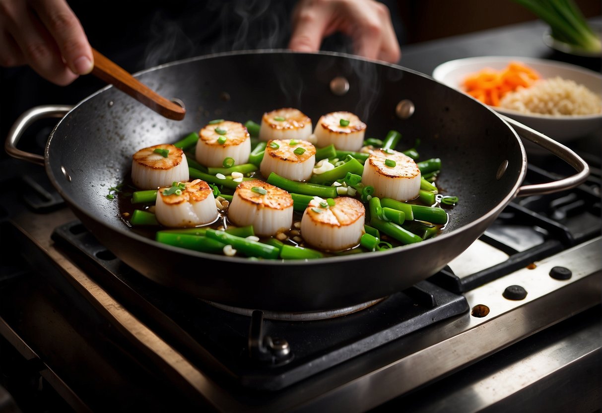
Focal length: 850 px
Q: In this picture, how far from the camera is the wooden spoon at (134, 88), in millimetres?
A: Around 707 millimetres.
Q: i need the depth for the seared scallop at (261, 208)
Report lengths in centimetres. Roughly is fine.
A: About 64 centimetres from the camera.
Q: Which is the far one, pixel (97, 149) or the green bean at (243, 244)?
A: Pixel (97, 149), I'd say.
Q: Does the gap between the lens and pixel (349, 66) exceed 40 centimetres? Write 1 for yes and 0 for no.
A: 1
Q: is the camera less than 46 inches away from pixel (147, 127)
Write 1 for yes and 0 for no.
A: 1
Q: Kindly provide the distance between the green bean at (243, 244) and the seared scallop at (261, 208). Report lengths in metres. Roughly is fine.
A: Looks like 0.04 metres.
